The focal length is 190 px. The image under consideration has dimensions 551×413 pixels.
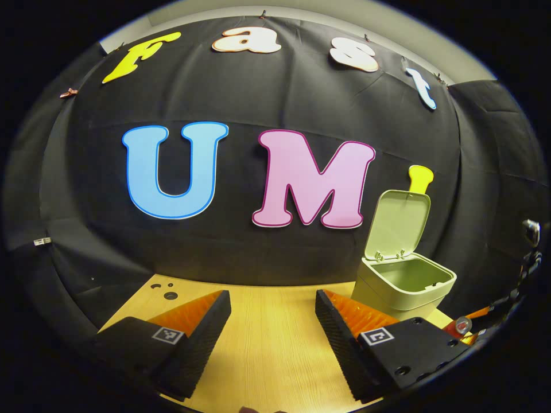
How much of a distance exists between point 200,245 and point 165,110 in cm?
48.4

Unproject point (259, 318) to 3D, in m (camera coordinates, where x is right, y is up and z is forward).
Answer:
(-0.047, -0.389, 0.466)

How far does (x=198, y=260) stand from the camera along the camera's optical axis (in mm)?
558

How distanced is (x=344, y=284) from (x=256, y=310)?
0.38 metres

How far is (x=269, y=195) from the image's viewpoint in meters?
0.51

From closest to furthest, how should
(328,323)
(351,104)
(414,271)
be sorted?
(328,323), (414,271), (351,104)

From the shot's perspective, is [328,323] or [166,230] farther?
[166,230]

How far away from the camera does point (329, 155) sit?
50.3 cm

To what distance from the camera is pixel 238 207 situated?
50.6cm

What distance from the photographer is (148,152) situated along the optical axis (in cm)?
41.0

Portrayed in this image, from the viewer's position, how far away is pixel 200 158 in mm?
445

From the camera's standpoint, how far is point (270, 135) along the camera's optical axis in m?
0.47

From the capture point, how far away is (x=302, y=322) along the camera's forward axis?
45.3 cm

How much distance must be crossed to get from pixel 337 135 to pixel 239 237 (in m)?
0.46

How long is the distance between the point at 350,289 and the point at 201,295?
571mm

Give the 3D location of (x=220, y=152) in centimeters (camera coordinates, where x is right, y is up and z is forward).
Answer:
(-14.6, 16.4, 45.7)

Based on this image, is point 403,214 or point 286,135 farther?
point 286,135

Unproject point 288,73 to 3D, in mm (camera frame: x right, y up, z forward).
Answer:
(42, 473, 426)

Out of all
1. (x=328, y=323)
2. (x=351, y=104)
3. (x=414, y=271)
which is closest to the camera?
(x=328, y=323)

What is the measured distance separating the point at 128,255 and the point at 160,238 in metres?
0.21

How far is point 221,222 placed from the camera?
0.51 m

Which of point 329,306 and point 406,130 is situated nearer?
point 329,306

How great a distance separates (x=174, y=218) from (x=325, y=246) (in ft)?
1.59
